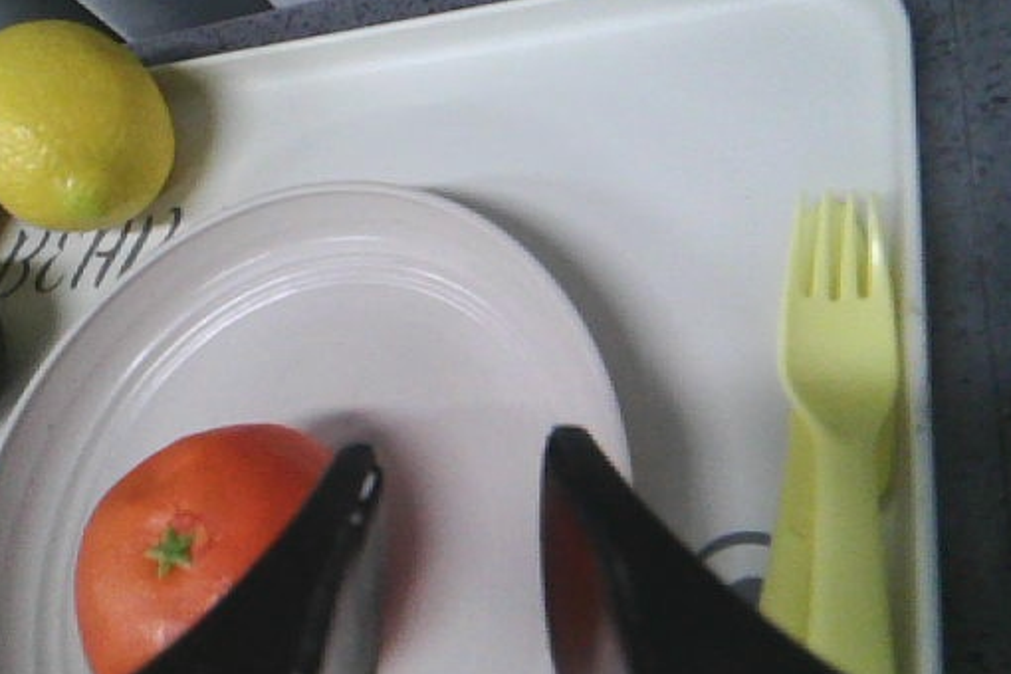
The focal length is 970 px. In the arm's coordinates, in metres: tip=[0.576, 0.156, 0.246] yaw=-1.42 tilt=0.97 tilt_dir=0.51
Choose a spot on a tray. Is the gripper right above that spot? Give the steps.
Tray: at (643, 125)
Going straight down, the gripper lands at: (740, 643)
Offset right in the picture ≈ -0.002 m
Offset up in the picture ≈ 0.132 m
Picture right, in the arm's axes = (cos(yaw), sin(yaw)) = (cos(-1.42), sin(-1.42)) = (0.150, -0.989)
Picture up, in the arm's axes = (-sin(yaw), cos(yaw)) = (0.989, 0.150)
Move = offset right × picture right + offset up × picture up = -0.002 × (0.150, -0.989) + 0.132 × (0.989, 0.150) = (0.130, 0.022) m
New position = tip + move = (0.576, 0.156) + (0.130, 0.022) = (0.706, 0.178) m
Length of the move = √(0.130² + 0.022²) = 0.132 m
Lined up (within 0.02 m)? 0.132 ≥ 0.02, so no
